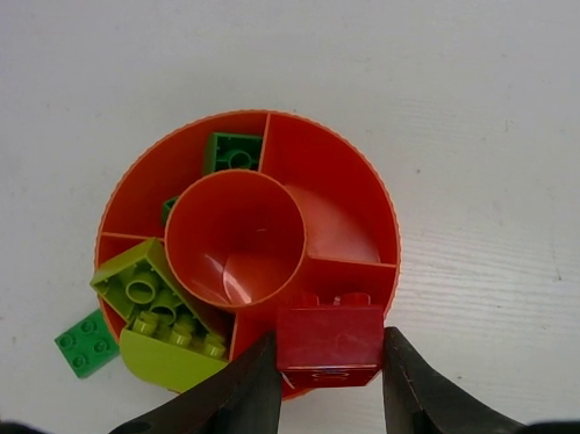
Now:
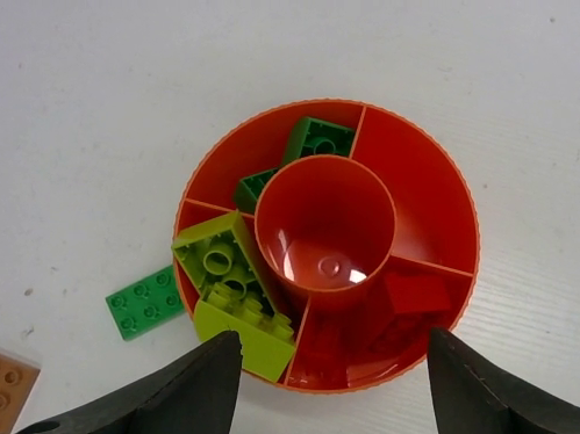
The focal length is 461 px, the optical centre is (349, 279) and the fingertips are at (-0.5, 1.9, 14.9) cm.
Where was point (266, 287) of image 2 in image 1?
[194, 308]
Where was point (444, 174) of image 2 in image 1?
[358, 170]
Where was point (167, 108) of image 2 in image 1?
[90, 139]
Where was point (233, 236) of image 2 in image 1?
[149, 264]
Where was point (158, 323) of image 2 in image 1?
[110, 356]
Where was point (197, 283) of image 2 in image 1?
[124, 314]
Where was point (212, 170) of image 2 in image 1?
[125, 199]
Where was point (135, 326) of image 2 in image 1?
[88, 363]
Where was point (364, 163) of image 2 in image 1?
[268, 172]
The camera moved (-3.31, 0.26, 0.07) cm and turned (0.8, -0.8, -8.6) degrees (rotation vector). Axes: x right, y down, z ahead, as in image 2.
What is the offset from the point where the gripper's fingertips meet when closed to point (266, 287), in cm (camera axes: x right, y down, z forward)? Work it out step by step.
Match in image 1: (194, 308)
Lens distortion: small
Corrected for the turn = (194, 308) rotated by (-0.8, 0.8, 8.6) degrees = (198, 291)
Parallax in x = 198 - 266 = -68 px
Pixels from centre = 198 - 349 = -151 px
Depth = (focal length · move right - pixels from centre · move ahead) / parallax = (461 · (-3.31) - (-151) · 0.07) / (-68) = (-1525.91 - (-10.57)) / (-68) = -1515.34 / (-68) = 22.3 cm
Right of the camera = (x - centre x) · depth / focal length = (266 - 349) · 22.3 / 461 = -4.0 cm
Down from the camera = (y - centre y) · depth / focal length = (287 - 279) · 22.3 / 461 = 0.4 cm
From the fingertips = (right, down, depth) - fingertips = (-4.0, 0.4, 22.3) - (-0.5, 1.9, 14.9) = (-3.5, -1.5, 7.4) cm
Between the fingers? no
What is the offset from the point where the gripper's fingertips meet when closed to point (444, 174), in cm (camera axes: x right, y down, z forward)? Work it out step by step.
Match in image 1: (358, 170)
Lens distortion: small
Corrected for the turn = (358, 170) rotated by (-0.8, 0.8, 8.6) degrees = (380, 180)
Parallax in x = 380 - 444 = -64 px
Pixels from centre = 380 - 349 = 31 px
Depth = (focal length · move right - pixels from centre · move ahead) / parallax = (461 · (-3.31) - 31 · 0.07) / (-64) = (-1525.91 - 2.17) / (-64) = -1528.08 / (-64) = 23.9 cm
Right of the camera = (x - centre x) · depth / focal length = (444 - 349) · 23.9 / 461 = 4.9 cm
Down from the camera = (y - centre y) · depth / focal length = (174 - 279) · 23.9 / 461 = -5.4 cm
From the fingertips = (right, down, depth) - fingertips = (4.9, -5.4, 23.9) - (-0.5, 1.9, 14.9) = (5.4, -7.3, 9.0) cm
Between the fingers? no
